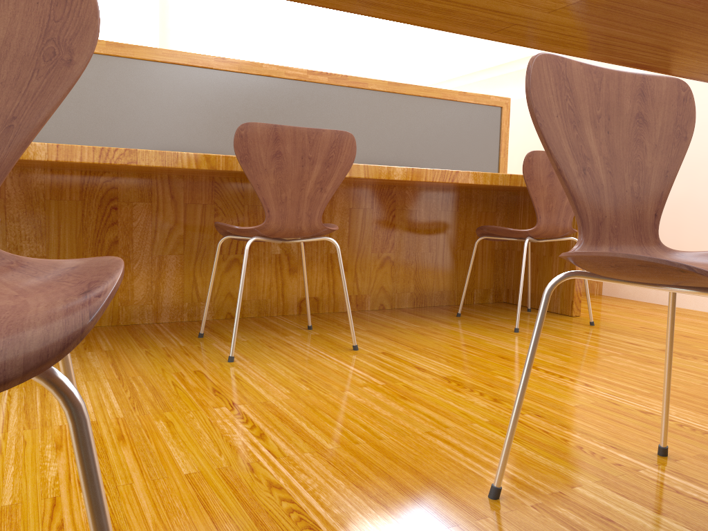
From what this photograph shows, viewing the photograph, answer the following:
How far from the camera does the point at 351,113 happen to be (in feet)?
8.74

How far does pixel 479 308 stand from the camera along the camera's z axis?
2898mm

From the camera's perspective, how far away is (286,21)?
7966mm

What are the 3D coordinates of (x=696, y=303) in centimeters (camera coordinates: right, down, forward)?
(168, 18, 300)

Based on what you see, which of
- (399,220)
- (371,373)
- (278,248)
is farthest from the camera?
(399,220)

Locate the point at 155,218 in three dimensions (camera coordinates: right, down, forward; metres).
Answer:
(-0.74, -0.18, 2.28)

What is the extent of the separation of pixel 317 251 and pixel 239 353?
2.69ft

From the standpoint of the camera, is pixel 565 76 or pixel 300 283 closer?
pixel 565 76

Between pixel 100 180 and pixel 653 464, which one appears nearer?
pixel 653 464

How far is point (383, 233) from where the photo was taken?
2.74m

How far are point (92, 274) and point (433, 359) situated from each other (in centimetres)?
147

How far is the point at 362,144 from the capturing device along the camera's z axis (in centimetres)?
270

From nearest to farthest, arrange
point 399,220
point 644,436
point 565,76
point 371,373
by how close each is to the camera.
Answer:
1. point 565,76
2. point 644,436
3. point 371,373
4. point 399,220

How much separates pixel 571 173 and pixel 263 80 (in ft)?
5.86

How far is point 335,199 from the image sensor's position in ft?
8.58

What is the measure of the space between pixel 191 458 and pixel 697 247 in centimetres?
277

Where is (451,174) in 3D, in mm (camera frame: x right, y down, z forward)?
(372, -346, 2334)

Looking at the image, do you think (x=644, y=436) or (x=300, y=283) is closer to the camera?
(x=644, y=436)

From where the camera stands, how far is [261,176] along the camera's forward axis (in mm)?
1776

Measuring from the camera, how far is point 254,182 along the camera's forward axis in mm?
1775

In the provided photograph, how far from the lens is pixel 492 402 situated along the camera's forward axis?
1.46 meters

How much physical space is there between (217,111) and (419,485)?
1807 mm

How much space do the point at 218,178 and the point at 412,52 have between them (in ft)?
10.9
